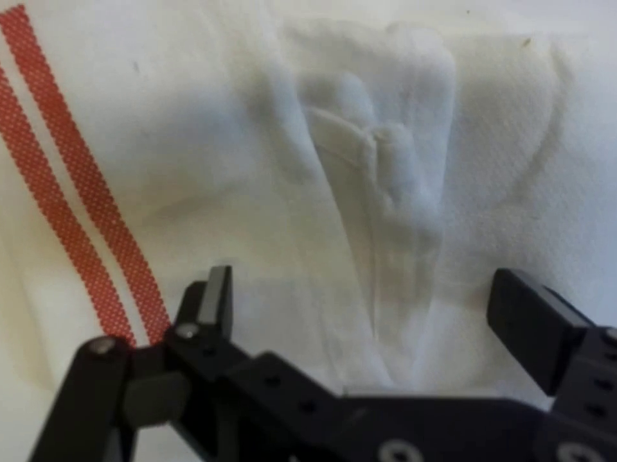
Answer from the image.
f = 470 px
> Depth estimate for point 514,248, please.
6.3 in
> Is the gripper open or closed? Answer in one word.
Open
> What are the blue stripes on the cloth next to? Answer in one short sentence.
The stripes on the cloth are red, not blue, and they run beside plain white fabric.
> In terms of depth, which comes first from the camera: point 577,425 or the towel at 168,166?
point 577,425
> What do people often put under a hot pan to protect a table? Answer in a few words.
A trivet or heatproof mat
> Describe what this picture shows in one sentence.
A black robot gripper is positioned over a folded, wrinkled white cloth with a pair of red stripes on its left side.
